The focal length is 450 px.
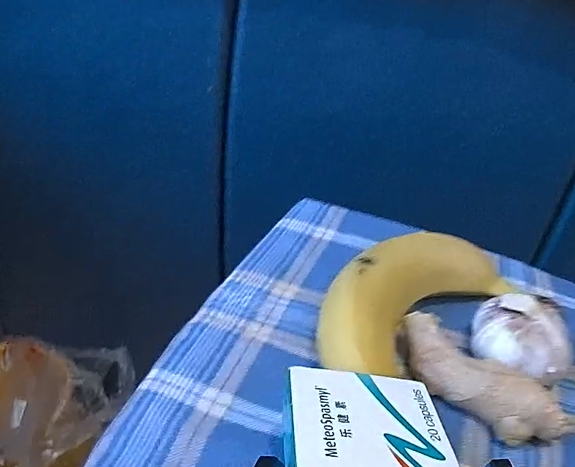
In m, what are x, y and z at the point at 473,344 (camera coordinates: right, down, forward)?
(0.091, 0.053, 0.203)

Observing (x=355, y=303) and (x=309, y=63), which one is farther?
(x=309, y=63)

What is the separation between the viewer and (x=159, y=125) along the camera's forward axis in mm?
440

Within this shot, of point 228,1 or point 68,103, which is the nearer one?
point 228,1

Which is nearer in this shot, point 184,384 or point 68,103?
point 184,384

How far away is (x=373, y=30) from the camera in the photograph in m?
0.382

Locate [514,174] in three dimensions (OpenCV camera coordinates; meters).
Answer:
(0.239, -0.074, 0.445)

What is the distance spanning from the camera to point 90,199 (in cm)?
48.6

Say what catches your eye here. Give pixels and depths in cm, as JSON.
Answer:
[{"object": "bagged yellow bin", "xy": [12, 414], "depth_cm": 44.6}, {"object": "ginger root", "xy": [487, 385], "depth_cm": 17.4}, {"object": "garlic bulb", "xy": [519, 330], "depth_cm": 19.0}, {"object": "banana", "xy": [377, 298], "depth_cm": 20.3}]

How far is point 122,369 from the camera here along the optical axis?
603mm

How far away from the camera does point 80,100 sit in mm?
424

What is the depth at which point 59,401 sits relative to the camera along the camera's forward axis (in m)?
0.521

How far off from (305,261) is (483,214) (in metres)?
0.289

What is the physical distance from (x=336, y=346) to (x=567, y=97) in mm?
386

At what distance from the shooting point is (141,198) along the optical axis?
19.04 inches

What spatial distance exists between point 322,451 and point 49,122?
0.467 m

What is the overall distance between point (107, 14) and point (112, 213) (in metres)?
0.223

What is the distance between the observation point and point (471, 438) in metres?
0.170
